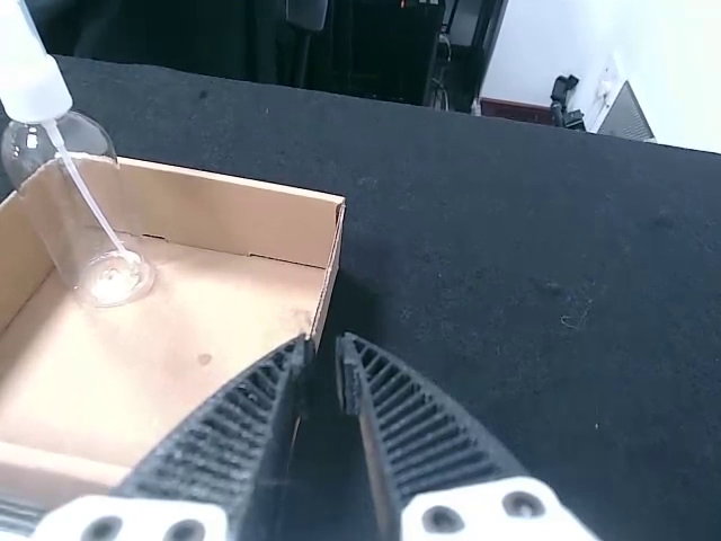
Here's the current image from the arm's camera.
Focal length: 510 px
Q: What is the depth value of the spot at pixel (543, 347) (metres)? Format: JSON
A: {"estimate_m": 0.254}
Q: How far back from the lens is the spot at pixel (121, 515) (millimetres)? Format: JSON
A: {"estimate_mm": 73}
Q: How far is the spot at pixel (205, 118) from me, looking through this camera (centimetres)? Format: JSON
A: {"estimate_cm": 34.8}
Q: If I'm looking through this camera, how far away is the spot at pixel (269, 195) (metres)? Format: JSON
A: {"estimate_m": 0.245}
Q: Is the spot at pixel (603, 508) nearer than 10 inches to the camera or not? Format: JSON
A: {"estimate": true}
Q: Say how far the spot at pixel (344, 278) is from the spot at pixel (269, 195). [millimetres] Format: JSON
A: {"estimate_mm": 61}
